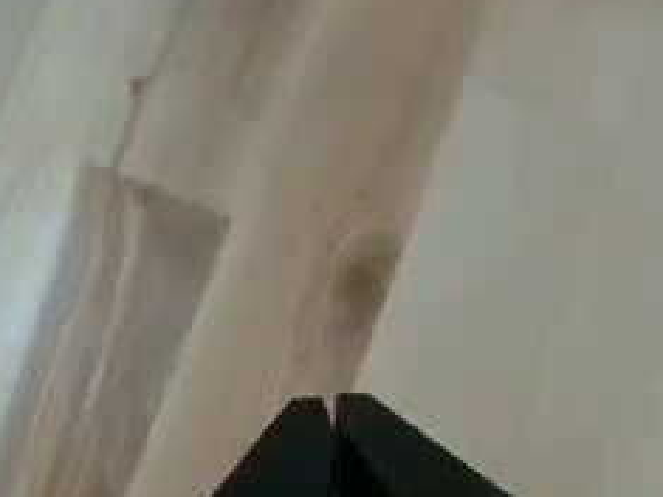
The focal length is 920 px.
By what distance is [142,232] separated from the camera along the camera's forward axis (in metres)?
0.226

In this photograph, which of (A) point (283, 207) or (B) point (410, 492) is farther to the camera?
(A) point (283, 207)

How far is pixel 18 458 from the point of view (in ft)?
0.695

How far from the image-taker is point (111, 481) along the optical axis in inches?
8.45

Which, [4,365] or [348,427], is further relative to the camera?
[4,365]

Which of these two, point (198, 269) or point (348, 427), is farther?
point (198, 269)

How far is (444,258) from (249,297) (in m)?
0.051

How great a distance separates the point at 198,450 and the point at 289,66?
101mm

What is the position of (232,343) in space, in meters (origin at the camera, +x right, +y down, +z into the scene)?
(-0.025, 0.024, 0.225)

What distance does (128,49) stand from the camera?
0.233m

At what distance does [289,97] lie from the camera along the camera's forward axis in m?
0.239

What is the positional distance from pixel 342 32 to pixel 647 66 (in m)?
0.084

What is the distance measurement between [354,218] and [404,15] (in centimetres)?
5.7

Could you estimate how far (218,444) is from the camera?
220 millimetres

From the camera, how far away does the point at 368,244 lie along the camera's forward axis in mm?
236

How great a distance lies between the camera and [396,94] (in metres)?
0.244

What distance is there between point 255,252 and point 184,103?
0.043m

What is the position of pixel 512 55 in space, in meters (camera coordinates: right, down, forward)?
(0.047, -0.051, 0.251)

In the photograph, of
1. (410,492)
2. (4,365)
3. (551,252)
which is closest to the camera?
(410,492)

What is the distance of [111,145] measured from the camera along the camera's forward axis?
0.228m

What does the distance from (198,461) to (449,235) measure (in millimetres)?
86

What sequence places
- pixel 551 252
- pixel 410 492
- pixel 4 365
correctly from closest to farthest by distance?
pixel 410 492
pixel 4 365
pixel 551 252

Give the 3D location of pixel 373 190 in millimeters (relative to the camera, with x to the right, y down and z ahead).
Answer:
(10, -15, 238)
